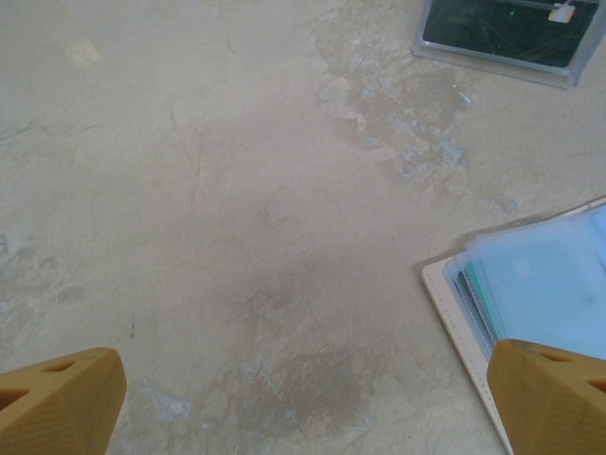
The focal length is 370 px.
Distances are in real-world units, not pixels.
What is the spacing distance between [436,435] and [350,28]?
0.28 metres

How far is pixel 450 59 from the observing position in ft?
0.84

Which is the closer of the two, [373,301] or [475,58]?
[373,301]

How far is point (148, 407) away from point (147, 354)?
2.9cm

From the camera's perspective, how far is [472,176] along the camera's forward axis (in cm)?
22.3

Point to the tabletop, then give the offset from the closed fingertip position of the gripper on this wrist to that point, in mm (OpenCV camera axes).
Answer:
(238, 191), offset (-42, -57, 154)

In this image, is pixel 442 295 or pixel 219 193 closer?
pixel 442 295

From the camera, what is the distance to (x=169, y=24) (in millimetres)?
319

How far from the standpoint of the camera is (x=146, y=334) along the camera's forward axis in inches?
8.77

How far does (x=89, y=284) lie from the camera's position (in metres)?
0.24

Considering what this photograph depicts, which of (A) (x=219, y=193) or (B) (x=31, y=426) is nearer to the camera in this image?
(B) (x=31, y=426)

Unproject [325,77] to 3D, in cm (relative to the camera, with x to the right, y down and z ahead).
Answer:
(1.9, -10.8, 26.9)

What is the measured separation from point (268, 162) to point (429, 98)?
11.7cm

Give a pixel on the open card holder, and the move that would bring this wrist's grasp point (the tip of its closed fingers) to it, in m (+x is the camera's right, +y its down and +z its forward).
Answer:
(549,275), offset (0.132, -0.008, 0.101)

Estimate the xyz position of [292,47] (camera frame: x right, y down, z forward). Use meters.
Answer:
(-0.005, -0.137, 0.285)

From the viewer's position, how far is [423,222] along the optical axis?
0.22m

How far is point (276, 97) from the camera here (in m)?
0.27

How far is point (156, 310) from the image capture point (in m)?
0.23

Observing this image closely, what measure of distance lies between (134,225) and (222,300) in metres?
0.09
